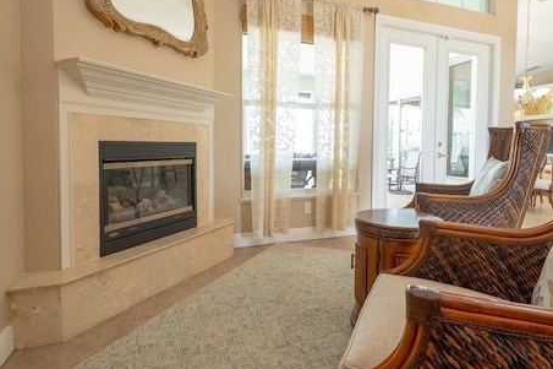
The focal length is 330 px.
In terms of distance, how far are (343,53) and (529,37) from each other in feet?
20.2

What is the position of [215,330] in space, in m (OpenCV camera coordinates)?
(-0.29, 0.73, 1.75)

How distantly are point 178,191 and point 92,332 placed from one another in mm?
1039

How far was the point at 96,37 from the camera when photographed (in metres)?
1.84

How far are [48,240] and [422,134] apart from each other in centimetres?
352

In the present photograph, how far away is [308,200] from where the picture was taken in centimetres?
326

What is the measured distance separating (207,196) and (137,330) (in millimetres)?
1164

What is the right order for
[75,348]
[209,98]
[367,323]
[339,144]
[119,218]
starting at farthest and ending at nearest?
[339,144] → [209,98] → [119,218] → [75,348] → [367,323]

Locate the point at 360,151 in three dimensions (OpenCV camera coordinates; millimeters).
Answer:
(896, -357, 3348)

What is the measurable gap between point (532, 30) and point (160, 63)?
7364 mm

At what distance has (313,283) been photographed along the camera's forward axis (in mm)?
2273

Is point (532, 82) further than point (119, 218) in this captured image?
Yes

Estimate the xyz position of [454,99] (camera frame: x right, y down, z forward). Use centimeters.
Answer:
(218, -103, 373)

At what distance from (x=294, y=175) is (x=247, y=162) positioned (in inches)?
19.4

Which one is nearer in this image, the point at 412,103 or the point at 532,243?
the point at 532,243

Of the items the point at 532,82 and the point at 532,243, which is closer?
the point at 532,243

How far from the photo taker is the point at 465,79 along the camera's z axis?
12.3 feet

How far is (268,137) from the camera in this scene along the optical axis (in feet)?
9.61

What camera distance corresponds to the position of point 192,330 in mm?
1755

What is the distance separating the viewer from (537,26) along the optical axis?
18.8 ft

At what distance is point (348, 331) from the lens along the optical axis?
1.69 metres

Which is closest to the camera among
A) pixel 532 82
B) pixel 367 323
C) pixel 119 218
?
pixel 367 323

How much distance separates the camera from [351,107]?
3.14 m
